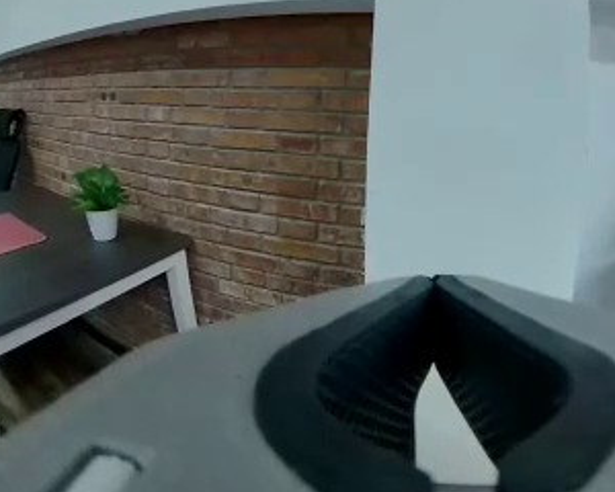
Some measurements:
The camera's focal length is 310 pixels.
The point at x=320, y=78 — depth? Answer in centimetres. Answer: 72.9 cm
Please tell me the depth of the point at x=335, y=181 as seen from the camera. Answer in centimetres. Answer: 80.8 cm
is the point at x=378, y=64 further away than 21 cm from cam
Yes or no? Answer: yes
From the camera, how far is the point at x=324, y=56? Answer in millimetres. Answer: 703 mm
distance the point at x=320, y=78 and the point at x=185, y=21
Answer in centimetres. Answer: 48.6 cm
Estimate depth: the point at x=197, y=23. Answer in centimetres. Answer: 85.2 cm
